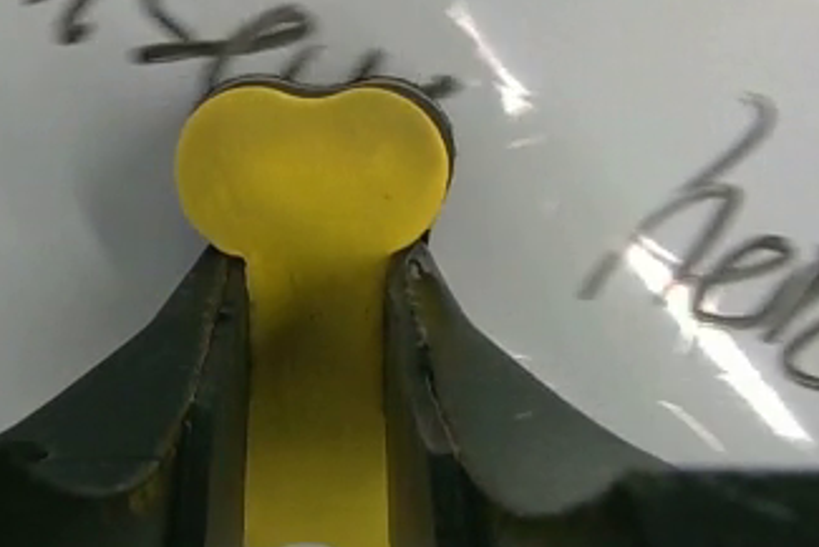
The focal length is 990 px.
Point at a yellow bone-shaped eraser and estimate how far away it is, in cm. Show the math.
Location: (308, 182)
Endpoints: (313, 89), (313, 540)
Apparent span = 540 − 89 = 451 px
Physical span ≈ 6.2 cm
Depth = focal length × physical span ÷ apparent span = 990 × 6.2 ÷ 451 = 13.6 cm
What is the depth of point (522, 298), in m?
0.164
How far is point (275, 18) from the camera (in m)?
0.147
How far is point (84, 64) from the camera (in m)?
0.146
